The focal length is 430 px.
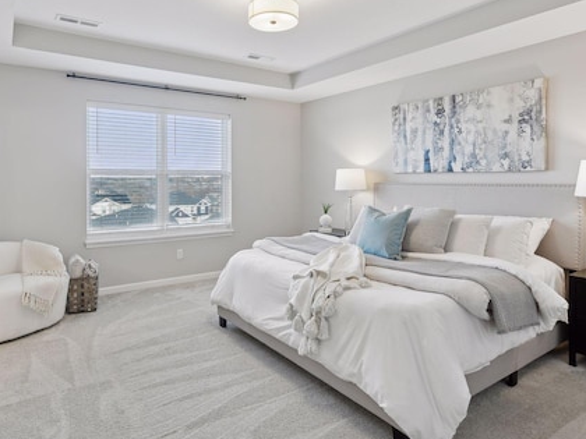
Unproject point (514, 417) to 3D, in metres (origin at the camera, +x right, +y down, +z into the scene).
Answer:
(1.19, 1.06, 2.49)

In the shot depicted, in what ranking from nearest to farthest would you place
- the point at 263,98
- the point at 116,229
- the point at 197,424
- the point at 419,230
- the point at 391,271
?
the point at 197,424, the point at 391,271, the point at 419,230, the point at 116,229, the point at 263,98

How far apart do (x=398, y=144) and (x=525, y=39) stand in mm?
1557

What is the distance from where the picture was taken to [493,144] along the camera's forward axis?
3.90 m

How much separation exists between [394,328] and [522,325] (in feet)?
2.99

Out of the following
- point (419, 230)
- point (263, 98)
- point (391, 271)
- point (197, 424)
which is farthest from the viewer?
point (263, 98)

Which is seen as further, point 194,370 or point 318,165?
point 318,165

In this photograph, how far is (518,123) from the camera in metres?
3.72

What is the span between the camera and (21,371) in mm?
2837

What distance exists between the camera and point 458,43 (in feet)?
11.6

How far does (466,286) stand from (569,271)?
1.62 meters

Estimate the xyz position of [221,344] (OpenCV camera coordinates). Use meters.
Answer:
(-0.57, 0.96, 3.36)

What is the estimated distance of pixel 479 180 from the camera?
408cm

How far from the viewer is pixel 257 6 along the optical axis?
2675mm

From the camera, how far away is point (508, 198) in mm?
3847

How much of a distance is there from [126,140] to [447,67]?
11.4ft

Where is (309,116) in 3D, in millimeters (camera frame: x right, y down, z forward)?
(213, -1473, 5955)

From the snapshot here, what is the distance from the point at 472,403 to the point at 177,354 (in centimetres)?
196

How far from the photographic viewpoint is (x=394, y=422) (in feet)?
7.08

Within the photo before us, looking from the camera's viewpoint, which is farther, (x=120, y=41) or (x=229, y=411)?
(x=120, y=41)

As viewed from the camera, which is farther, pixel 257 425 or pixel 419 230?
pixel 419 230

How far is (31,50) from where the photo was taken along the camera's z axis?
3464 mm

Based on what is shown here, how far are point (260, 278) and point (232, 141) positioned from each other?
273 cm
